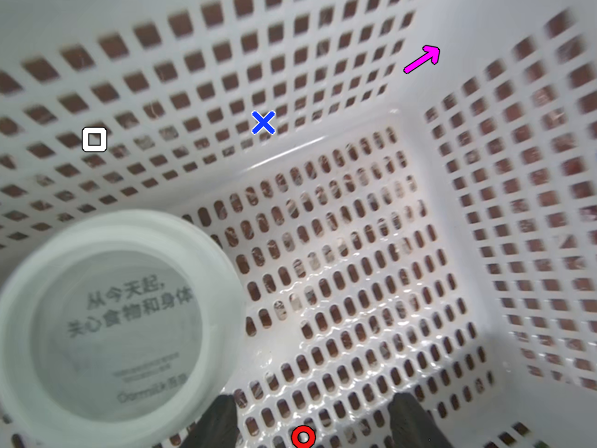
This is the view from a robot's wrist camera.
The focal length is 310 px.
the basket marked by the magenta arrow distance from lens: 6.2 in
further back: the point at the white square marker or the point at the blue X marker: The point at the blue X marker
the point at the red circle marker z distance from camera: 6.9 in
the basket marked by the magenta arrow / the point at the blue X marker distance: 3.7 in
